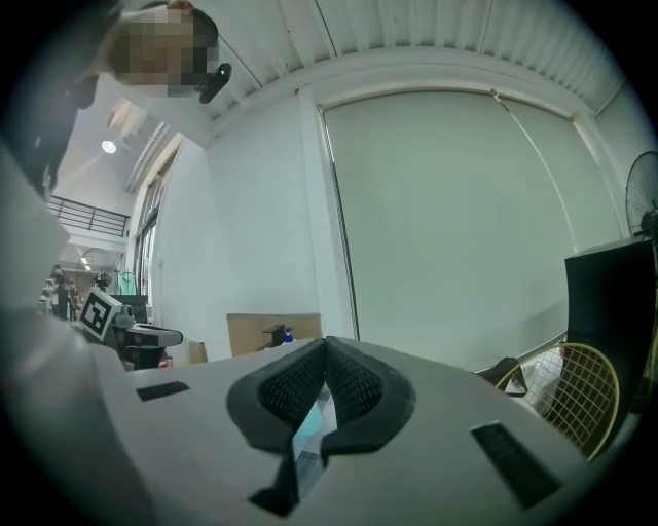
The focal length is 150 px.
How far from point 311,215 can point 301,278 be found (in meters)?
0.299

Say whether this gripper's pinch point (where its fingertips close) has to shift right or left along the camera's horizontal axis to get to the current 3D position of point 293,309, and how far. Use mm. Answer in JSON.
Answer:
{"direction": "left", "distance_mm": 151}

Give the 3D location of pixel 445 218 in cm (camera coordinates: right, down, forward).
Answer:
(62.6, -21.0, 69.5)

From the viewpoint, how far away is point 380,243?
79.1cm

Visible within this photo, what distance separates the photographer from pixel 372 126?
885 millimetres

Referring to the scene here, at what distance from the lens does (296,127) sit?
0.873m

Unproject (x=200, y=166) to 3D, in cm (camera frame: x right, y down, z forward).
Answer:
(-138.2, -99.6, 127.5)

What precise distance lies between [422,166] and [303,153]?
69.4 centimetres

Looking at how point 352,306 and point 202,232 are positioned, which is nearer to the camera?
point 352,306

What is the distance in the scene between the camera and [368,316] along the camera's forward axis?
30.17 inches

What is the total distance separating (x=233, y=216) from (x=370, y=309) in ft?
3.341

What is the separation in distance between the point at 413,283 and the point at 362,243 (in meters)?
0.334

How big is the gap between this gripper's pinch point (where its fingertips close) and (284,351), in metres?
0.029

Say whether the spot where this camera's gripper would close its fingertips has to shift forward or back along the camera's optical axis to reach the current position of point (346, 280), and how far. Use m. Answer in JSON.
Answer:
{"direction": "forward", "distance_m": 0.672}

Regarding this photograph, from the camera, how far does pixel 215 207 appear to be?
1025 millimetres

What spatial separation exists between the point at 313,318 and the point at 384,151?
3.422ft

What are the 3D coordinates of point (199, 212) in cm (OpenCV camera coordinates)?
(-111.4, -40.0, 110.8)

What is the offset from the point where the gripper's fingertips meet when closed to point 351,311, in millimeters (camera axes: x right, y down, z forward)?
(128, 224, 659)

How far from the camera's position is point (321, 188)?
709mm

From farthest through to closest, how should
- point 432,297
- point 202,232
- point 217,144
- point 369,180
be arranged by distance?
point 217,144 > point 202,232 > point 369,180 > point 432,297

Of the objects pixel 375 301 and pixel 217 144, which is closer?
pixel 375 301

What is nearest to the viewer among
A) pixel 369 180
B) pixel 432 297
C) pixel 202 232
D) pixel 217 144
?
pixel 432 297

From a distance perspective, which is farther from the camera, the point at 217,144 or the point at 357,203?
the point at 217,144

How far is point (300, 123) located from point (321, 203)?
67.1 cm

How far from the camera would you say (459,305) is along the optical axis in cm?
62.7

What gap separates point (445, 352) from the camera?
61.5 cm

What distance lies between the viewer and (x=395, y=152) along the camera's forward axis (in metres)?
0.818
